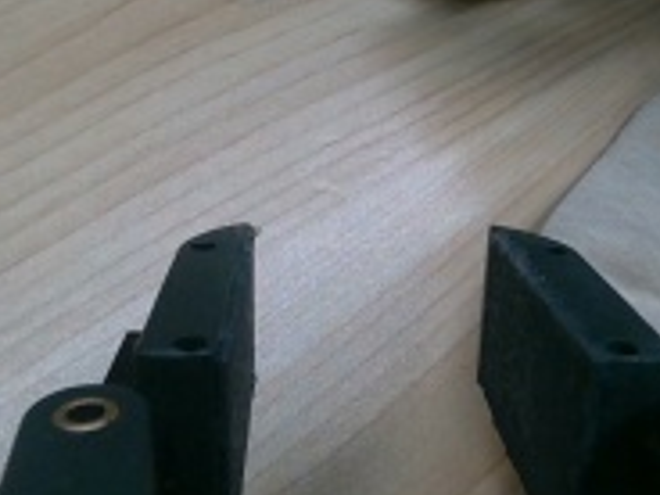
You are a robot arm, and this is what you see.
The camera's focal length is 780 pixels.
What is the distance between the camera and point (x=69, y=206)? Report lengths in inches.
6.1 in
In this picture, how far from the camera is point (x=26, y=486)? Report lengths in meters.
0.060 m
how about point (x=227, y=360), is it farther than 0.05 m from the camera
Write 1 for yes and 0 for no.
1
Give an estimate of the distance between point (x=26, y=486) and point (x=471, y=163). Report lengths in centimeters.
13.1 cm
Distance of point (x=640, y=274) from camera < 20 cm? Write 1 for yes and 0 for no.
1
